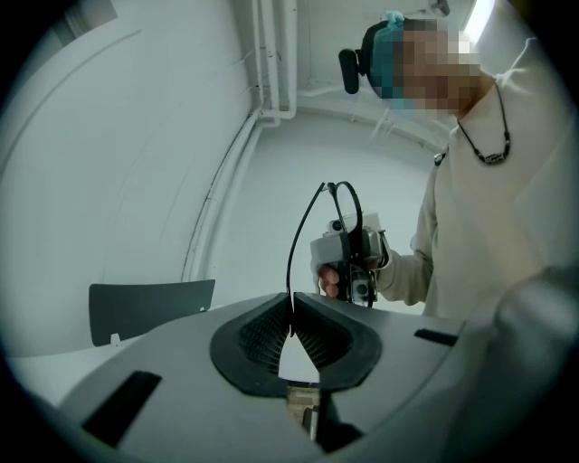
Prompt: depth of the spot at (397, 197)
(Unit: meters) Return JSON.
Response: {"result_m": 1.28}

Prompt: Distance of the spot at (365, 183) from camera < 0.7 m? Return JSON.
Response: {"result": false}

Prompt: How far do you reckon the spot at (256, 208) is from the spot at (178, 220)? (Unit: meters) Return JSON.
Response: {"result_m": 0.64}

